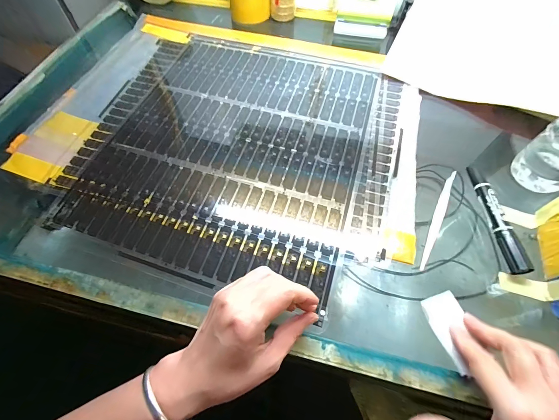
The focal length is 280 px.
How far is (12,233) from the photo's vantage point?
479mm

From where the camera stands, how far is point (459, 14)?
1.661 feet

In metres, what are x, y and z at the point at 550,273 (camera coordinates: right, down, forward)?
(0.283, 0.066, 0.301)

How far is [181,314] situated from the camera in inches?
11.06

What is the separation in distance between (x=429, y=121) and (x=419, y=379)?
51.3 centimetres

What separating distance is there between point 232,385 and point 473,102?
0.51 m

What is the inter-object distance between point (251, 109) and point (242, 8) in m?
0.27

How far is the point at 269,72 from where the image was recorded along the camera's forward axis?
466mm

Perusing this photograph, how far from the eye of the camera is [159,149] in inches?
14.79

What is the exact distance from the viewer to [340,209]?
0.34 meters

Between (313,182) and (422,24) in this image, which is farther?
(422,24)

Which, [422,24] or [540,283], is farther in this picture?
[422,24]

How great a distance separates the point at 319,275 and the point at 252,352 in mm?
118

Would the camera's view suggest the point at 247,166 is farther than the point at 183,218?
Yes

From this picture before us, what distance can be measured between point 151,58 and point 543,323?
795 mm

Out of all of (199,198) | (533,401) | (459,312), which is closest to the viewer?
(533,401)

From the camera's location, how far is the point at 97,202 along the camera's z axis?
0.33m

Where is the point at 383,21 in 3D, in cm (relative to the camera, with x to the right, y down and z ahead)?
(19.2, -35.0, 51.9)

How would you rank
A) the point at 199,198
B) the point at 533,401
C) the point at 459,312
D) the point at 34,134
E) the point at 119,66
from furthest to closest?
the point at 119,66
the point at 34,134
the point at 199,198
the point at 459,312
the point at 533,401

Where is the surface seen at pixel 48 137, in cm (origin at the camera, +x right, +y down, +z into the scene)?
(-33.1, -10.4, 37.8)

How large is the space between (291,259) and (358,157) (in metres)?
0.17

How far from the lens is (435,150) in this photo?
1.991 feet

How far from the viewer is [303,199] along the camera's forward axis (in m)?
0.34
